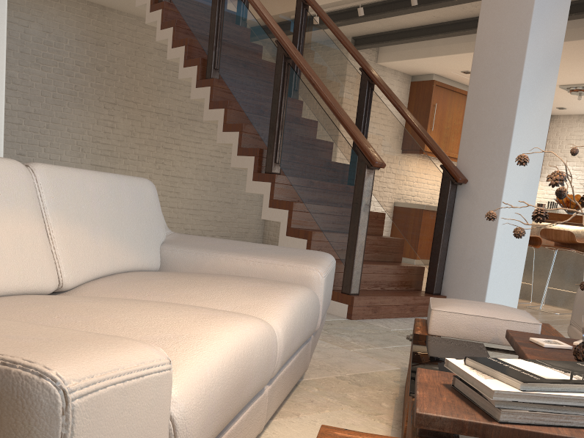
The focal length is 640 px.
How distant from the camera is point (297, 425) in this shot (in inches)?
81.0

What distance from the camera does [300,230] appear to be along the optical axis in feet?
15.5

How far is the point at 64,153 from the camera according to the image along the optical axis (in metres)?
8.51

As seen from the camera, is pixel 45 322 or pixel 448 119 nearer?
pixel 45 322

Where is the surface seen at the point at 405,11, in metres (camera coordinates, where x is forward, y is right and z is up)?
(7.37, 1.24, 2.23)

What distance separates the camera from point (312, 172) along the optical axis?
4720 millimetres

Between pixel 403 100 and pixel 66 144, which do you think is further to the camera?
pixel 403 100

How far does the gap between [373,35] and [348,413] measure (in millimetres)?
7483

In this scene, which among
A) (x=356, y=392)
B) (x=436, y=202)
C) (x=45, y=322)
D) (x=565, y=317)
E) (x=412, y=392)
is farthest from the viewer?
(x=565, y=317)

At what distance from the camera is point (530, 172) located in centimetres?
474

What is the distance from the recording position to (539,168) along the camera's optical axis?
481 centimetres

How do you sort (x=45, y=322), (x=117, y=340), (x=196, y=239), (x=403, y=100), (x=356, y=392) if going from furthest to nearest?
(x=403, y=100), (x=196, y=239), (x=356, y=392), (x=45, y=322), (x=117, y=340)

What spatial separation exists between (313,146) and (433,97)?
5538mm

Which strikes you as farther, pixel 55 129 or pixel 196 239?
pixel 55 129

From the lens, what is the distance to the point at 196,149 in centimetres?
967

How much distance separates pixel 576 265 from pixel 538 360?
17.8ft

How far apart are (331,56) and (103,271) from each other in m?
4.27

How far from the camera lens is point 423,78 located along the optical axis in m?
9.92

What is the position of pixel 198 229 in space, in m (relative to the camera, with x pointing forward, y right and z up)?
(9.79, -1.40, -0.17)

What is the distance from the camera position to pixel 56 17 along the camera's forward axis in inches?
329

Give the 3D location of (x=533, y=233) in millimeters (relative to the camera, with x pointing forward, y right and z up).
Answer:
(6613, 2507, -148)

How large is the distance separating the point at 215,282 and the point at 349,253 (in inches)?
88.7

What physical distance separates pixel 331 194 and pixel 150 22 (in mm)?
3237
